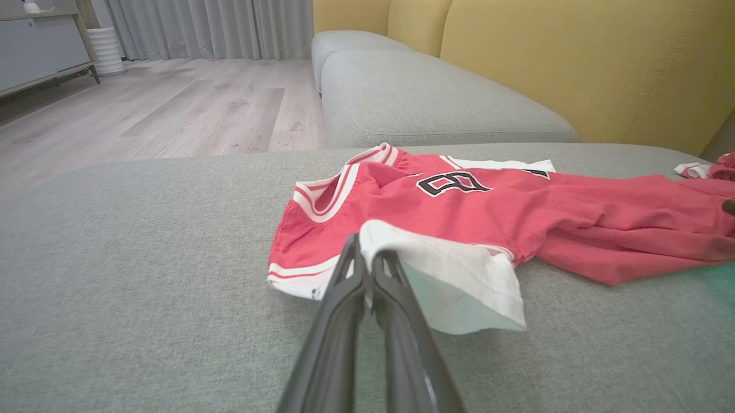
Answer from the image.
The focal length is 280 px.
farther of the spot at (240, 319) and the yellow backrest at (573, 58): yellow backrest at (573, 58)
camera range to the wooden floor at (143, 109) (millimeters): 1611
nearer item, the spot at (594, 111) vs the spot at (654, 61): spot at (654, 61)
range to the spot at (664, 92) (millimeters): 530
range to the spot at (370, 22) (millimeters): 2309
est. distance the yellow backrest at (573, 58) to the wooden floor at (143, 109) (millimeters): 2081
